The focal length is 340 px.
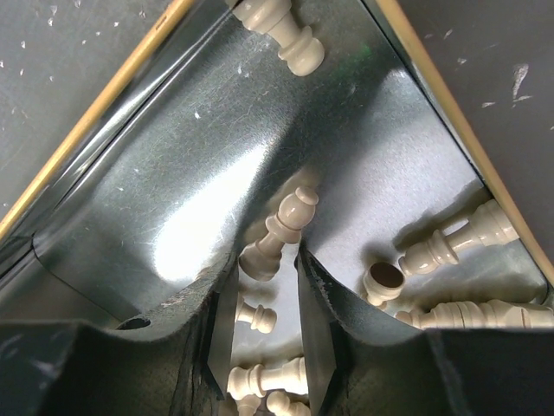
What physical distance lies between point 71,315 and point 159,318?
122 mm

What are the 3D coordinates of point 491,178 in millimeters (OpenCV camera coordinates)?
(45, -7, 71)

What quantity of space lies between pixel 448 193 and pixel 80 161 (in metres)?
0.146

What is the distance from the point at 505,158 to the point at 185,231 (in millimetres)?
131

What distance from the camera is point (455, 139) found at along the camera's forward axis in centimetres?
11.8

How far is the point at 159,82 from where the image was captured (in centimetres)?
11.7

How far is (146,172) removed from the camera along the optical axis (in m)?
0.136

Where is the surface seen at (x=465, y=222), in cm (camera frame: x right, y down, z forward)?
(7.5, 0.5, 13.5)

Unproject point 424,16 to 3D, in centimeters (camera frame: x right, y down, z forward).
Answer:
(4.5, -6.0, 10.3)

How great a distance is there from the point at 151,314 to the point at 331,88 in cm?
8.7

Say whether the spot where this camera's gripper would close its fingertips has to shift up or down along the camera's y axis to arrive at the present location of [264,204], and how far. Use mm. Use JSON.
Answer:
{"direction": "up", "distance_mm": 23}

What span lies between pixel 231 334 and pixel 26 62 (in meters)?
0.123

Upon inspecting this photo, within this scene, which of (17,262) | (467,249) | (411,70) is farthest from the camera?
(17,262)

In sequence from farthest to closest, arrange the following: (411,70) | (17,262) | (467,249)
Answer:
(17,262), (467,249), (411,70)

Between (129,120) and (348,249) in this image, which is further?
(348,249)

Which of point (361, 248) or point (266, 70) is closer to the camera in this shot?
point (266, 70)

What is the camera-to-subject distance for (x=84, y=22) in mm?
112

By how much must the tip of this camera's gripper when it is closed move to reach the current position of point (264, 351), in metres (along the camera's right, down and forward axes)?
(-0.003, 0.059, 0.041)

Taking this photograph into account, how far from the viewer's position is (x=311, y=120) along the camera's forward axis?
0.391ft

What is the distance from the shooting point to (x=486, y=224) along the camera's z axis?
0.120 meters

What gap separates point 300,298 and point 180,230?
6.0cm

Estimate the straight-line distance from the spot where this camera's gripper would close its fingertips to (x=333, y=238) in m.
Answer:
0.029

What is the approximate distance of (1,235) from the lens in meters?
0.091

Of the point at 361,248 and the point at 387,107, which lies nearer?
the point at 387,107

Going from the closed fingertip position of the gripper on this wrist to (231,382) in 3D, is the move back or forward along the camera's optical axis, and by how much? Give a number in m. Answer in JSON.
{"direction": "forward", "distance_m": 0.037}

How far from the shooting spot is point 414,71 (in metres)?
0.106

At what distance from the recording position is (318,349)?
85 millimetres
